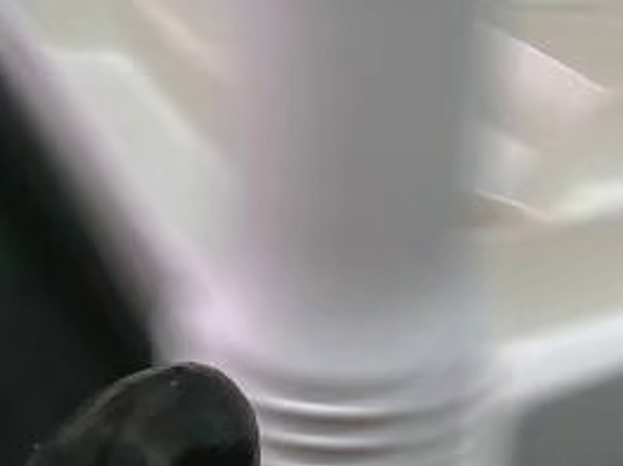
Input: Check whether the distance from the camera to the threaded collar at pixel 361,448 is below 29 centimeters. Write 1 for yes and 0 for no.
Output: 1
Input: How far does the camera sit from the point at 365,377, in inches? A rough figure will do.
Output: 5 inches
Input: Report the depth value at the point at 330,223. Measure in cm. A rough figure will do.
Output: 11 centimeters
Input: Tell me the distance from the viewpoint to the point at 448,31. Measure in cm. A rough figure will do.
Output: 11 centimeters
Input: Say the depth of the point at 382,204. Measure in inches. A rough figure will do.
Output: 4 inches
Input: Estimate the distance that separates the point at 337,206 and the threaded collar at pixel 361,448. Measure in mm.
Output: 32 millimeters
